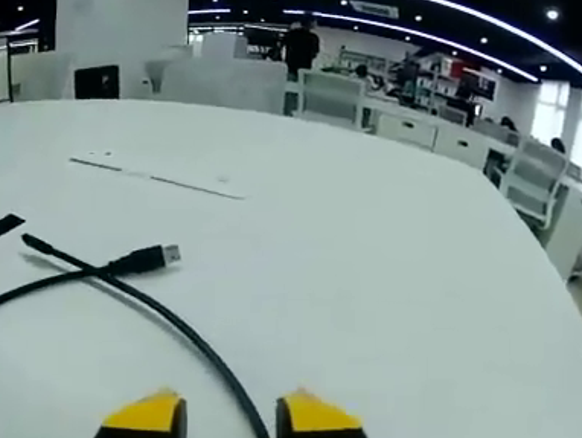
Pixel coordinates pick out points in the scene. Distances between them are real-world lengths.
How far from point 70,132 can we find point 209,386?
2.224ft

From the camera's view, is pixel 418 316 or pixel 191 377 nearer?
pixel 191 377

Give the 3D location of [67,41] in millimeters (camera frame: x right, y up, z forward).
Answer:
(-2078, 1848, 2255)

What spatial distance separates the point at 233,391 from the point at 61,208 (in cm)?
27.1

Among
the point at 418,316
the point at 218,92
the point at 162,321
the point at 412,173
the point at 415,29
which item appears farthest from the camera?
the point at 415,29

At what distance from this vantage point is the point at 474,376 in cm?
17.5

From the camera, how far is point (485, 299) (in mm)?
257

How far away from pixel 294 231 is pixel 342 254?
52mm

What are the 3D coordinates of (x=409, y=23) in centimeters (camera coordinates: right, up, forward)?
(248.4, 376.7, 513.8)

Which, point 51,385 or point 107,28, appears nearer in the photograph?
point 51,385

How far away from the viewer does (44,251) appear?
19.1 cm

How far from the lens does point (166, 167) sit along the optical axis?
1.345 feet

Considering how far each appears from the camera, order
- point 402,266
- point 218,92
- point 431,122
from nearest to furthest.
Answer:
1. point 402,266
2. point 218,92
3. point 431,122

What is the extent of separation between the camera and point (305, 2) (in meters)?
5.110

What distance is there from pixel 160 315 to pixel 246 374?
62mm

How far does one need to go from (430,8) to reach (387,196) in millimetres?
6016

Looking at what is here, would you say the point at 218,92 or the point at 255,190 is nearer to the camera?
the point at 255,190

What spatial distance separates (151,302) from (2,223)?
216 mm

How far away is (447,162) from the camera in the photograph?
77.2cm

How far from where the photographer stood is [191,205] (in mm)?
323

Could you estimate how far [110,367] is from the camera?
13.7 centimetres

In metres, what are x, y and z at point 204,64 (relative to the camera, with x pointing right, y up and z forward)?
(-0.279, 0.550, 1.012)

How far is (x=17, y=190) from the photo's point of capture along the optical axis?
29.7 cm
